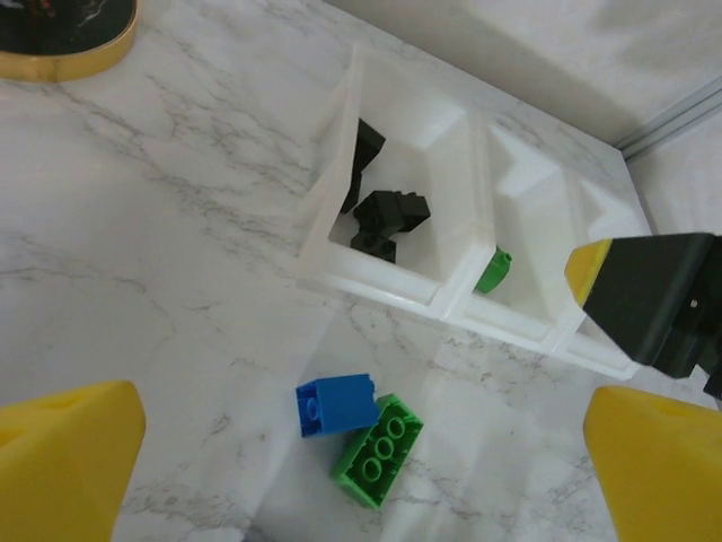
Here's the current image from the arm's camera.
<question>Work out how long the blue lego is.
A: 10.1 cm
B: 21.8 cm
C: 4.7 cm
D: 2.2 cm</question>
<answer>C</answer>
